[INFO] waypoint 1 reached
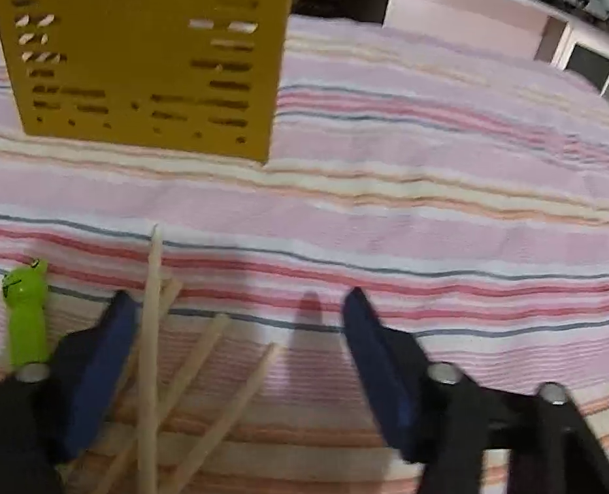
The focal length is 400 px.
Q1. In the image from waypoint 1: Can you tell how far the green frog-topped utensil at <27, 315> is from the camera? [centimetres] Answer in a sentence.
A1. Its depth is about 12 centimeters.

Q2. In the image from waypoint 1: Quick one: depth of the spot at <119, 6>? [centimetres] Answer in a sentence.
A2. It's roughly 14 centimeters from the lens.

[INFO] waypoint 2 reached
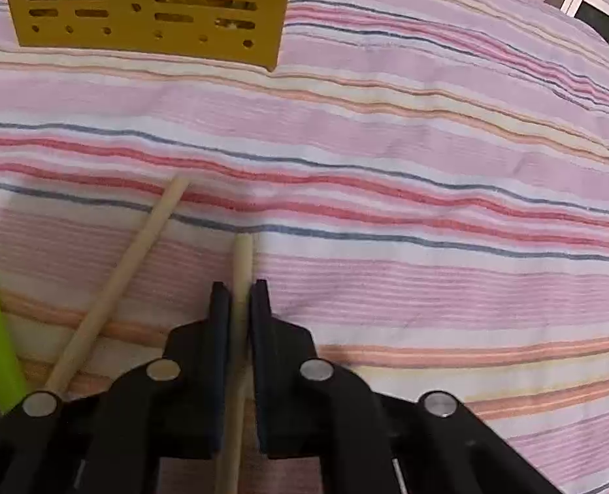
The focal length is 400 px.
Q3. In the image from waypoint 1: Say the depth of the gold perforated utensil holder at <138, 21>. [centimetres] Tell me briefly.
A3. 15 centimeters or so.

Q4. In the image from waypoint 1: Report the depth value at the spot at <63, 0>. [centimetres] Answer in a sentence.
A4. Its depth is about 13 centimeters.

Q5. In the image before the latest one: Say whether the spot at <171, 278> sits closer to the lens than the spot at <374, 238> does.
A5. Yep.

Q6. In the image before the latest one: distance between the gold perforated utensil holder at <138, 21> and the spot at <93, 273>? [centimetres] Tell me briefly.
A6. roughly 11 centimeters

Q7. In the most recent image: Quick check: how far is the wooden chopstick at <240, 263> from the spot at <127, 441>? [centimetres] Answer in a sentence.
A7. My estimate is 8 centimeters.

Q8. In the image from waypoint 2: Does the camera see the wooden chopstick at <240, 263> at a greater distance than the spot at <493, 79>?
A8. Nope.

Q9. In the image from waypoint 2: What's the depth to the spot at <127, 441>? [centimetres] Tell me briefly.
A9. Approximately 6 centimeters.

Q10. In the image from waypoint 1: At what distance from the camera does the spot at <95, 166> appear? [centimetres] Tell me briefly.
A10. 18 centimeters or so.

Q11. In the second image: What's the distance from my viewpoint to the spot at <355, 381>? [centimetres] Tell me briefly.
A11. 8 centimeters.

